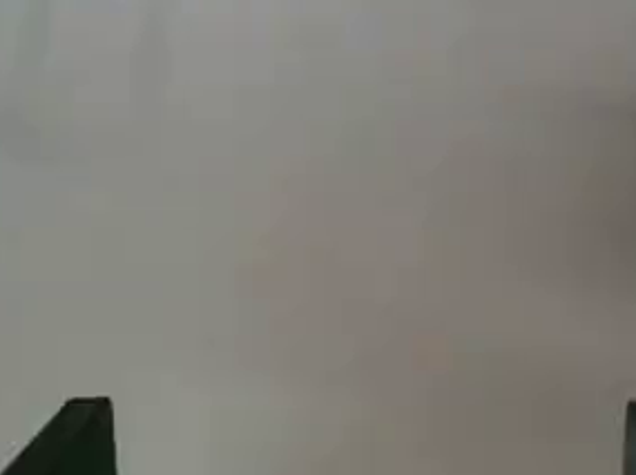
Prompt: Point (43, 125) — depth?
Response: 603 mm.

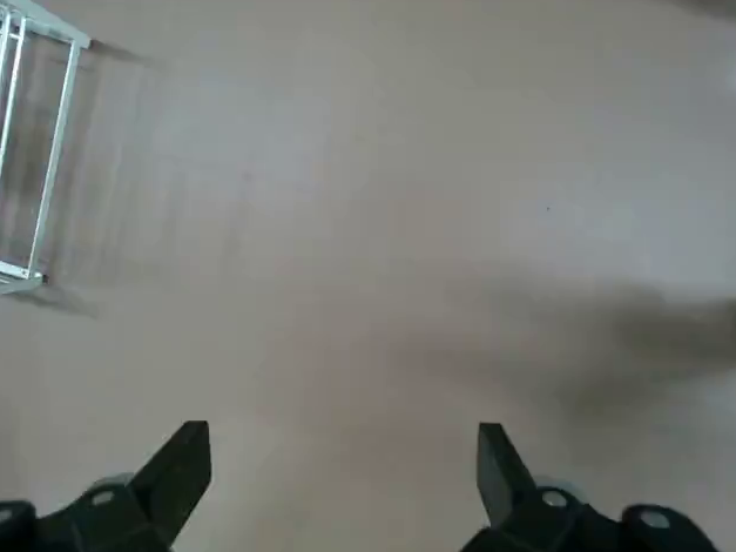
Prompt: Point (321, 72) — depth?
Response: 557 mm.

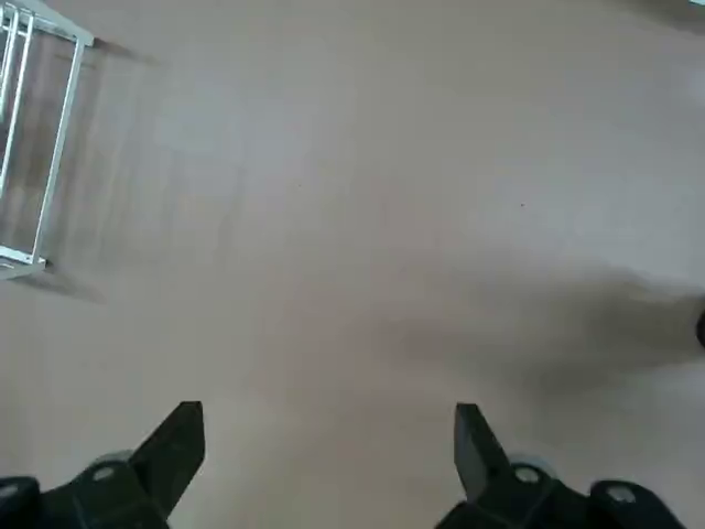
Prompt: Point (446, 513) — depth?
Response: 635 mm.

